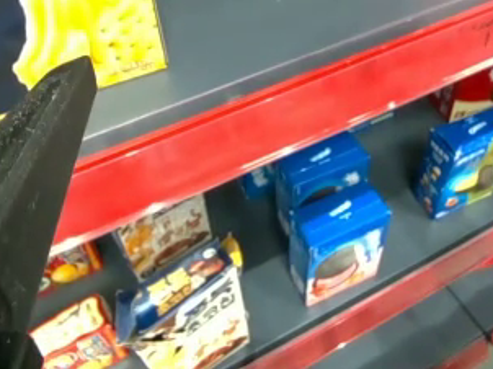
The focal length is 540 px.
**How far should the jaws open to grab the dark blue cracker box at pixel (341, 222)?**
My estimate is 0.114 m.

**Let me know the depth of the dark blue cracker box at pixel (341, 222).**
I'd estimate 0.524 m.

